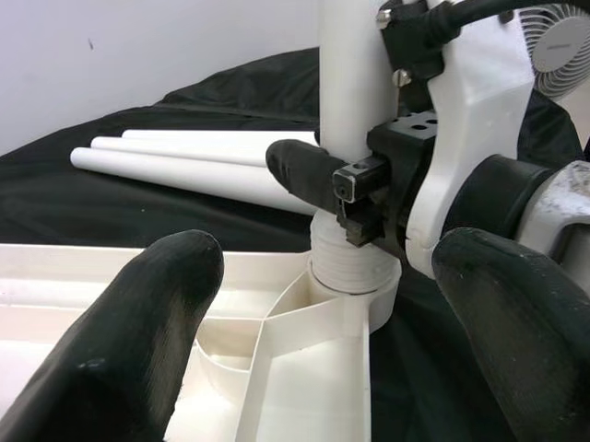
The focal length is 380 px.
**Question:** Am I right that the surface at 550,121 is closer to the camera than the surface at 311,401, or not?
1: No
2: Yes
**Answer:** 1

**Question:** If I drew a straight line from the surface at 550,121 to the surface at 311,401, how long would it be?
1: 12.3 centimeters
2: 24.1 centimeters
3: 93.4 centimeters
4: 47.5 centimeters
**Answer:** 4

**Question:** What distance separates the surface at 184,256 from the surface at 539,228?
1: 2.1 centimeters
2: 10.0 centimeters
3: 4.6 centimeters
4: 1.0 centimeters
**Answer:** 2

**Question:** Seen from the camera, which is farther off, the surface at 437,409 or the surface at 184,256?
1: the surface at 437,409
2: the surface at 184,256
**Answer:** 1

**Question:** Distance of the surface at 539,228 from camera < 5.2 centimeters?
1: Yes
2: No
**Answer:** 2

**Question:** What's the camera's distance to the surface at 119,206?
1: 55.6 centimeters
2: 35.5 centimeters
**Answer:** 2

